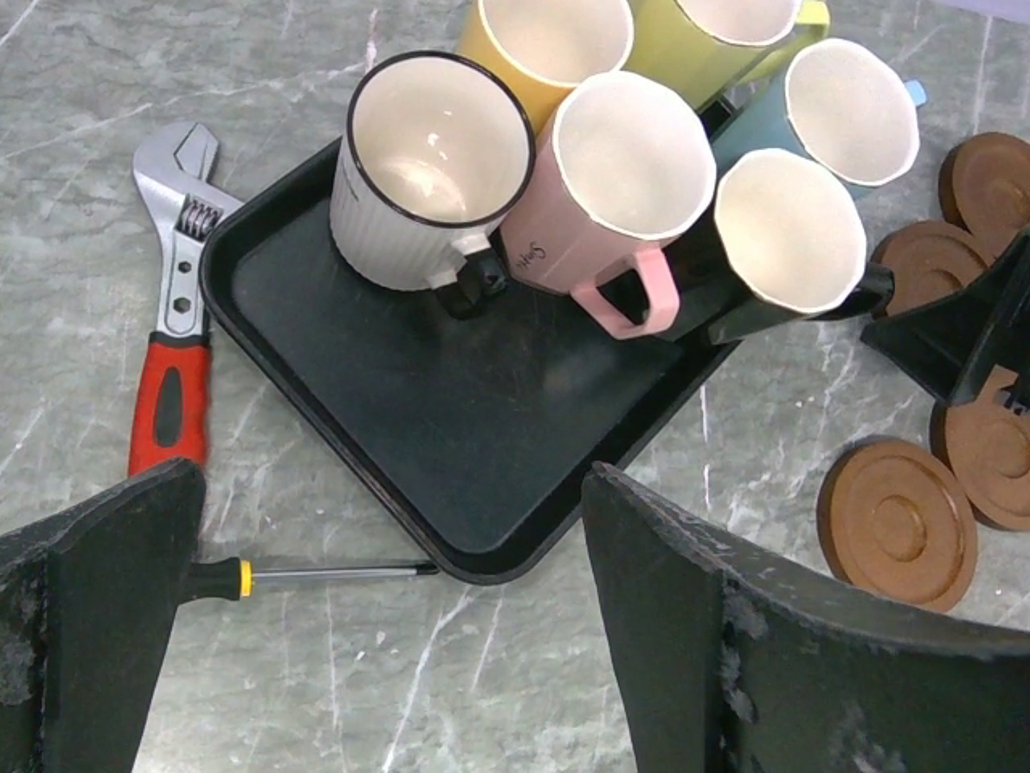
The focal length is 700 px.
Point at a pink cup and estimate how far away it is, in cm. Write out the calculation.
Position in the image: (625, 177)
Edge pixels: (576, 299), (667, 89)
Span in the image = sqrt((667 - 576)^2 + (299 - 89)^2) = 229 px
True span ≈ 10.9 cm
Depth = focal length * true span / span in the image = 700 * 10.9 / 229 = 33.3 cm
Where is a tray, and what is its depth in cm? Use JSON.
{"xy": [467, 411], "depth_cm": 39.1}
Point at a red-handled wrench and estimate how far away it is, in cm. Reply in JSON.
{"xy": [189, 205], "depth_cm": 36.9}
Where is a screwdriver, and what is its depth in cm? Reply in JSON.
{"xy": [226, 580], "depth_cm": 32.4}
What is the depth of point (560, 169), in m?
0.305
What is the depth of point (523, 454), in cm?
39.3
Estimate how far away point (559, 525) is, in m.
0.367
